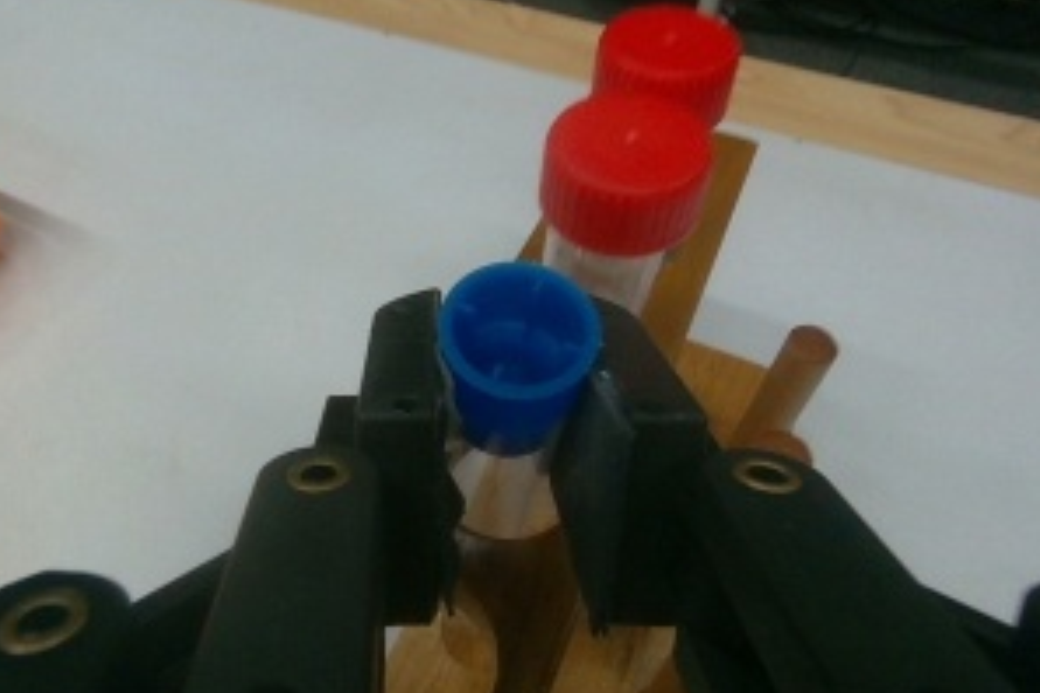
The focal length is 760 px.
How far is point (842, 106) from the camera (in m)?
0.37
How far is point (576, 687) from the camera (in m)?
0.16
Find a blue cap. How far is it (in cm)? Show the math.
Pixel: (520, 316)
Edges: (520, 264), (520, 453)
Size in pixels = 453 - 264 = 189 px
Actual size ~ 2.1 cm
Distance from the camera = focal length * actual size / size in pixels = 760 * 2.1 / 189 = 8.4 cm
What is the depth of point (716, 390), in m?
0.21
